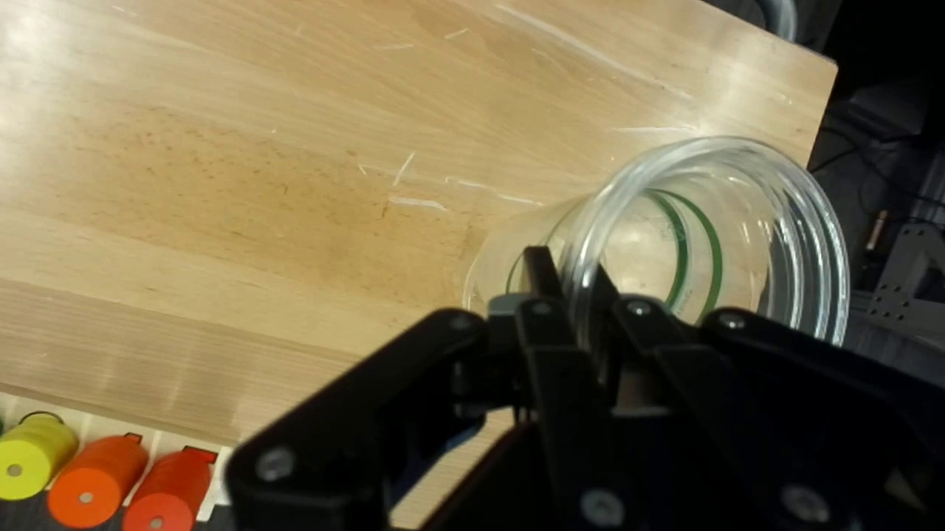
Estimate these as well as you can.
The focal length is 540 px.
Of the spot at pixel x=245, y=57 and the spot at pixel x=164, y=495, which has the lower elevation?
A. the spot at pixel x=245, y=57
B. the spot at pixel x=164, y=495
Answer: A
